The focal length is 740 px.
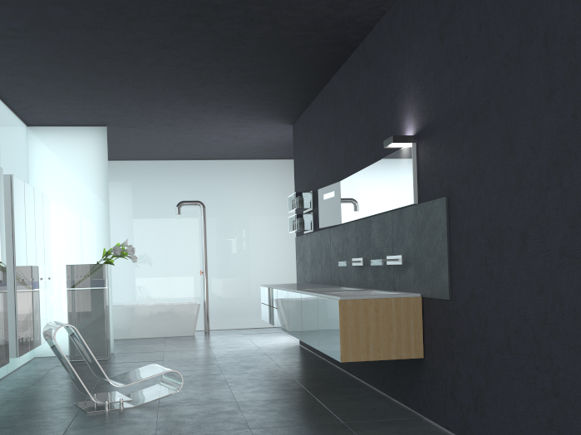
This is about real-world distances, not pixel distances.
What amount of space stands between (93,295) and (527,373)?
8236 millimetres

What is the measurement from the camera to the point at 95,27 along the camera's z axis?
24.5ft

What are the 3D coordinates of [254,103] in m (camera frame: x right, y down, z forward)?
(-0.53, -1.68, 11.04)

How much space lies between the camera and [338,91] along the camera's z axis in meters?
9.36

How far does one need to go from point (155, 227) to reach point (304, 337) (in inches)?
351

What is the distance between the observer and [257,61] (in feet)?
29.0

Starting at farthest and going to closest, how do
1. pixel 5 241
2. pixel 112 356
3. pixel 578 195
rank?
pixel 112 356 > pixel 5 241 > pixel 578 195

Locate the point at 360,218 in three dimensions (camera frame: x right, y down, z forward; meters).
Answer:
(0.78, 0.02, 8.25)

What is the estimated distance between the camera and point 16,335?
8.84 meters

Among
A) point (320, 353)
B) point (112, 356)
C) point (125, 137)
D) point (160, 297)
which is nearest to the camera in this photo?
point (320, 353)

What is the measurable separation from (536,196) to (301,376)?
5.21m

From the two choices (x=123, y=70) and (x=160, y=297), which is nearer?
(x=123, y=70)

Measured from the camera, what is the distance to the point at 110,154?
15390mm

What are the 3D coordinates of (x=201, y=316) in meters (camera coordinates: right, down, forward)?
(-1.96, 2.19, 16.16)

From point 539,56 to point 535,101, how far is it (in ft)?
0.84

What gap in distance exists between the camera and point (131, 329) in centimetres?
1475

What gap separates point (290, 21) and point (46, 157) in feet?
20.4

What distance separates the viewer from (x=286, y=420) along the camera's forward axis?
6.37 meters

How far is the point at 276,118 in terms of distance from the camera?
1218 cm

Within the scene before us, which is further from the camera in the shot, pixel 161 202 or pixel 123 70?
pixel 161 202

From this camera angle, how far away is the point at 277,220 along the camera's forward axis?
653 inches

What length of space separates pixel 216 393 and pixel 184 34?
12.5 ft

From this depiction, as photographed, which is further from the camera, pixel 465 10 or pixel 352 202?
pixel 352 202
